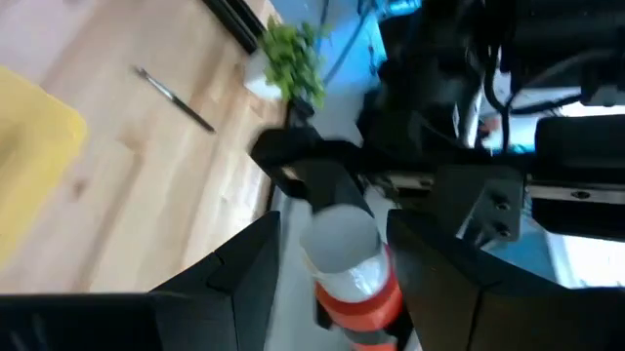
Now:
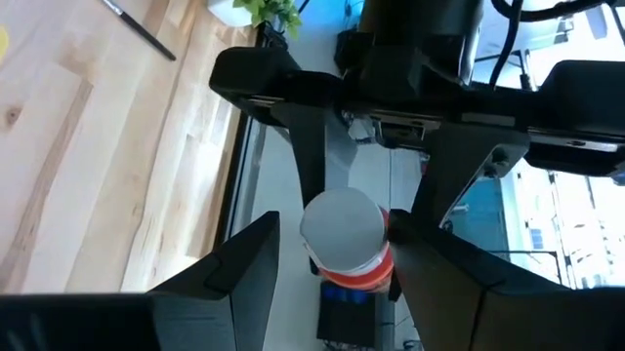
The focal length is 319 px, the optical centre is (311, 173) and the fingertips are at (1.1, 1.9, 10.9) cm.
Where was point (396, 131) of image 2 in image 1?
[411, 200]
